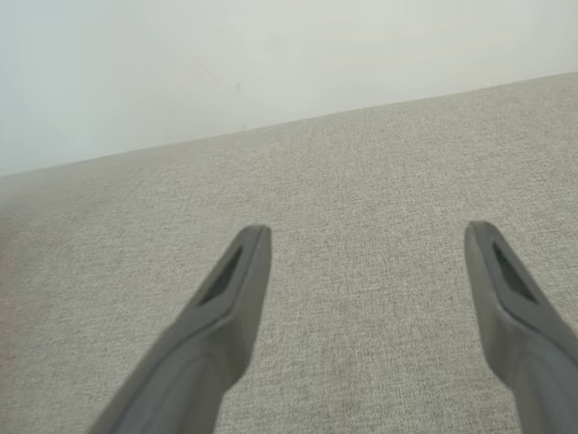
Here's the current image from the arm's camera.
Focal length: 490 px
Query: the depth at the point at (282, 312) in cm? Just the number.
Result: 23.2
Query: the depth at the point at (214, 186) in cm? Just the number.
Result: 34.8
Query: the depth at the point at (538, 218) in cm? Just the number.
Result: 23.4
